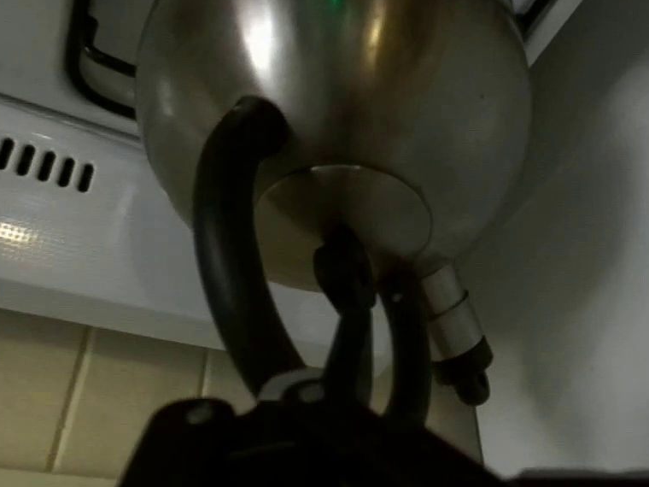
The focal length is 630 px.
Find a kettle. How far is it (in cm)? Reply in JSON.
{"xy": [340, 54], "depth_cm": 23.1}
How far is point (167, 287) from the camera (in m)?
0.397
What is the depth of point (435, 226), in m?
0.276
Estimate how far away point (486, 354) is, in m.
0.342
